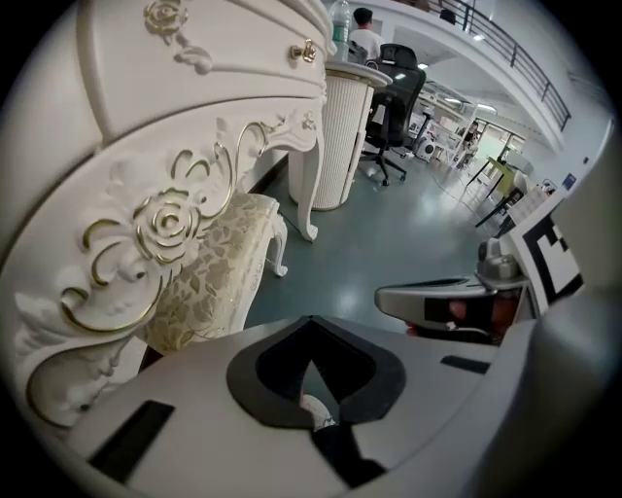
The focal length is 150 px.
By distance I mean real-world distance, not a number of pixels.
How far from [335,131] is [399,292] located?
27.13 inches

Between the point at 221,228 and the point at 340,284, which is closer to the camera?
the point at 221,228

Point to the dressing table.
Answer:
(194, 125)

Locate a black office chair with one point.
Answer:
(393, 98)

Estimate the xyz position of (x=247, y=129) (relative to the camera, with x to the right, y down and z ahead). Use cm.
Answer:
(-5.5, -10.3, 10.4)

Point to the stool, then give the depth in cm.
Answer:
[210, 272], 18.4 cm

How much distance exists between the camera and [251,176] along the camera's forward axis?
0.816m

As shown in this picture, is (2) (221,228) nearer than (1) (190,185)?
No

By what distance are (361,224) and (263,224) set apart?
0.747m

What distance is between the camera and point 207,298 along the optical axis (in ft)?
0.534

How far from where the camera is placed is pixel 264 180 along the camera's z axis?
996mm

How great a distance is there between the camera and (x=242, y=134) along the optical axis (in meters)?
0.101

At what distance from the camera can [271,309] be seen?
560 mm

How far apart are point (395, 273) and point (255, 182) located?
99.9 centimetres

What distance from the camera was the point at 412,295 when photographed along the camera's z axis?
10.1 cm

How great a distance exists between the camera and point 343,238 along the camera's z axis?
810 millimetres

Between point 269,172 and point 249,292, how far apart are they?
1056mm

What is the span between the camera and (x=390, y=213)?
39.18 inches

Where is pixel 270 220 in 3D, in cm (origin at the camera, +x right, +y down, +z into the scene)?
(-8.4, -5.7, 30.7)

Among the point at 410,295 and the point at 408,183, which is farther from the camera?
the point at 408,183
